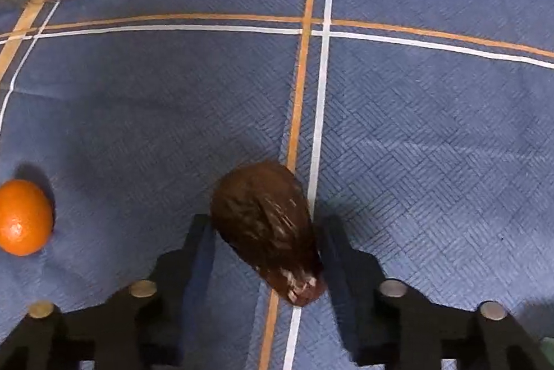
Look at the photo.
Operator: The dark brown avocado-like fruit at pixel (260,210) width (cm)? Digits only.
Robot: 2.8
Operator: What's the z-distance of the dark brown avocado-like fruit at pixel (260,210) from the camera (cm)? Digits only.
Robot: 11.0
